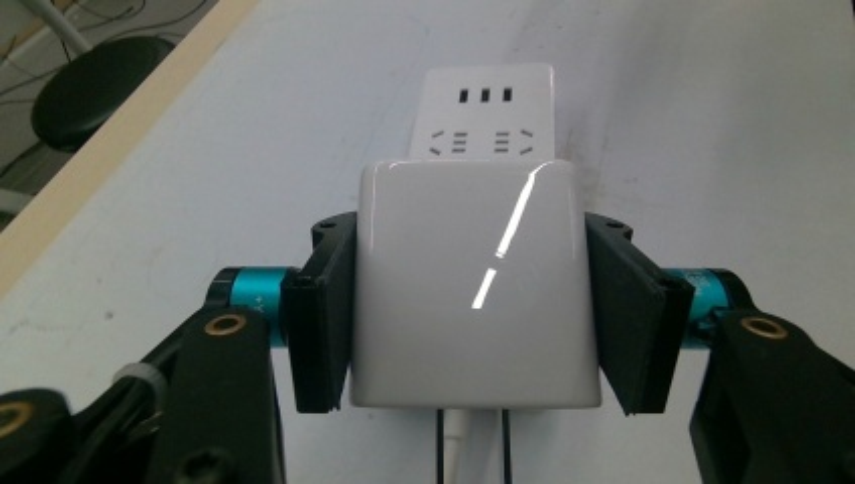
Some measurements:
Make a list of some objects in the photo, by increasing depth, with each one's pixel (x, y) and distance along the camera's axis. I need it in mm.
1. white power strip: [466, 111]; 278 mm
2. black round stool: [87, 89]; 846 mm

